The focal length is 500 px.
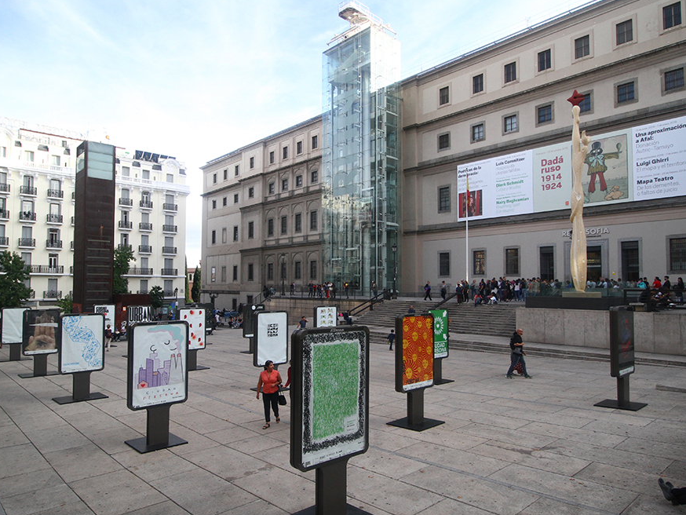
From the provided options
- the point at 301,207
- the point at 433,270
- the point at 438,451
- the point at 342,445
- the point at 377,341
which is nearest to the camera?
the point at 342,445

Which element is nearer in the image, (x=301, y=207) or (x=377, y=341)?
(x=377, y=341)

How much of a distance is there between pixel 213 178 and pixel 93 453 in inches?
2573

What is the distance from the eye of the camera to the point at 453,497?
6566 millimetres

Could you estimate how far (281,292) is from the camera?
180 feet

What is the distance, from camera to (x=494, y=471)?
24.6ft

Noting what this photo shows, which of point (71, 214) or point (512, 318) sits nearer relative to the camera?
point (512, 318)

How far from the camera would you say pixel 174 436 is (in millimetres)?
9282

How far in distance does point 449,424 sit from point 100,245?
25540 millimetres

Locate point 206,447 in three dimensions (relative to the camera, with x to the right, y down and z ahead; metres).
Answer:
(-2.42, 3.36, 8.76)

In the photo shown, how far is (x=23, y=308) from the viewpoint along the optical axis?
1881 cm

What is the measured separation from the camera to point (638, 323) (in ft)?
68.9

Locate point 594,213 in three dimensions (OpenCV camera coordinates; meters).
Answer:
(16.02, -2.78, 32.13)

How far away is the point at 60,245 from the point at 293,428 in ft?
192

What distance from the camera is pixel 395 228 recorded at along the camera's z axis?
43.8 metres

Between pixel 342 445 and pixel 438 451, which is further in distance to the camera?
pixel 438 451

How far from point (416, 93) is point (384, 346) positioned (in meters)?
26.7

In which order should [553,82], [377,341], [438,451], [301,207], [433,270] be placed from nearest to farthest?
[438,451]
[377,341]
[553,82]
[433,270]
[301,207]

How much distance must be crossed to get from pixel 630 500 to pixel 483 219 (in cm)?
3260

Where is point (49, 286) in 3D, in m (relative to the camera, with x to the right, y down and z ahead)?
(-32.33, 3.16, 54.41)

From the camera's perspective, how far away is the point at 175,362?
9047 mm

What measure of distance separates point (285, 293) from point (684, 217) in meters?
36.5

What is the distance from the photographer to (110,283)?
29.9m
